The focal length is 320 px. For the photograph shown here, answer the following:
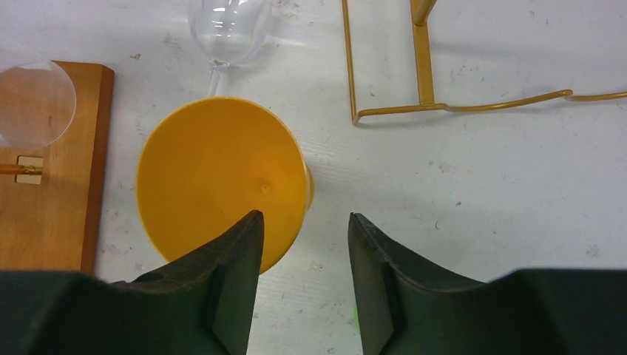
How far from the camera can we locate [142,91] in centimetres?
31.8

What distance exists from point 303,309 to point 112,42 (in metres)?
0.33

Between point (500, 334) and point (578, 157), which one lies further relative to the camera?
point (578, 157)

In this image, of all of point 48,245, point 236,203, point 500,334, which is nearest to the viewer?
point 500,334

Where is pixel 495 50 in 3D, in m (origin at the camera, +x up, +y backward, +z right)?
(0.122, -0.307, 0.178)

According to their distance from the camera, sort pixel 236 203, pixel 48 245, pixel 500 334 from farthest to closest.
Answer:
pixel 48 245 > pixel 236 203 > pixel 500 334

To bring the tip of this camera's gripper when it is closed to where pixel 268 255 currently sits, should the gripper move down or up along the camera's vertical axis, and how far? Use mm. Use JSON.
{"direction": "down", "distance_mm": 21}

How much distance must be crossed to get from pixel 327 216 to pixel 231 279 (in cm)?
22.8

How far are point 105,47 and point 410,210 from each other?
0.34m

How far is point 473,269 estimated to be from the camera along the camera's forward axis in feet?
0.98

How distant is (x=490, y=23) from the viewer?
0.31 meters

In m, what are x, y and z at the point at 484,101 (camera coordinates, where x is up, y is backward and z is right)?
(0.072, -0.305, 0.166)

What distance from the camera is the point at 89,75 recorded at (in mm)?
300

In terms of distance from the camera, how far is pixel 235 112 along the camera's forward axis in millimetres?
155

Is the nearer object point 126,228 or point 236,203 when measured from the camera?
point 236,203

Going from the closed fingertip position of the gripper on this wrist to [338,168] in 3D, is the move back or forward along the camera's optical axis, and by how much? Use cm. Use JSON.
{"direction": "forward", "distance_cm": 16.0}

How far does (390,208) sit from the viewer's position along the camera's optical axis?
0.30 metres

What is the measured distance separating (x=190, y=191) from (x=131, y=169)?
189mm

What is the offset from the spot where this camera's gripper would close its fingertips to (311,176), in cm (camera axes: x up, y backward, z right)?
(1.9, -16.0, 0.3)

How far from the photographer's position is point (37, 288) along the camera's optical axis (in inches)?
1.27

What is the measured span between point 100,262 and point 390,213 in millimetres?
288

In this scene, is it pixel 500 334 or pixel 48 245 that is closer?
pixel 500 334

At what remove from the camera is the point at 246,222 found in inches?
4.94

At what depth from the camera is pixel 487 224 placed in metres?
0.30

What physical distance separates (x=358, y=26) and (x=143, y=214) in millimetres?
265

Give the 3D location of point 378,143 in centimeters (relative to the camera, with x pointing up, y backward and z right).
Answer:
(3.3, -30.8, 6.4)

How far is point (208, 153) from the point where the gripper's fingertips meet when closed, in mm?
62
